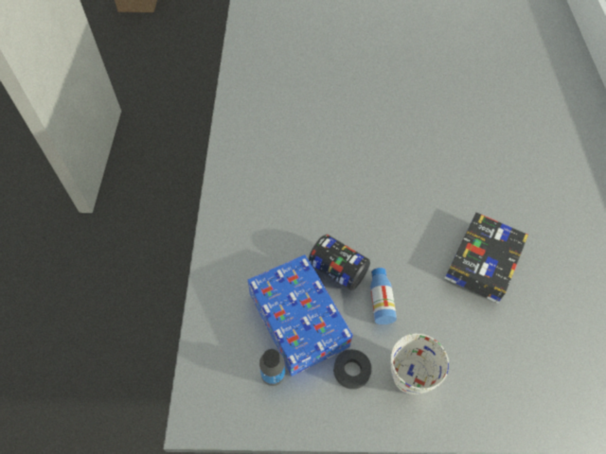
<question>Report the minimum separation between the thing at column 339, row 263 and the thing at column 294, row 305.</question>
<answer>About 6 millimetres</answer>
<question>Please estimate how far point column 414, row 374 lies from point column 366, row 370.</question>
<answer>About 91 millimetres</answer>
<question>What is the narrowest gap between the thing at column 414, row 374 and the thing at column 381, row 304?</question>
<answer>About 67 millimetres</answer>
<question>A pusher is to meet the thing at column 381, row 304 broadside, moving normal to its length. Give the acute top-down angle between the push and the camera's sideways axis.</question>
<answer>About 4 deg</answer>
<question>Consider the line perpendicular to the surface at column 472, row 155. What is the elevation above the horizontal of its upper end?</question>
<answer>About 90 deg</answer>
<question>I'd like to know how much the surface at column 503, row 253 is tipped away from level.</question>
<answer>About 0 deg</answer>
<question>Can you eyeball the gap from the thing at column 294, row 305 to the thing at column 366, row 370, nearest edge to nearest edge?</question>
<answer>About 7 millimetres</answer>
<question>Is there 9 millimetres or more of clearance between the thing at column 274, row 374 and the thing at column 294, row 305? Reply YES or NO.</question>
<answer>NO</answer>
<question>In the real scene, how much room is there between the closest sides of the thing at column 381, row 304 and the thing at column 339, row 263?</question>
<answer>About 7 millimetres</answer>
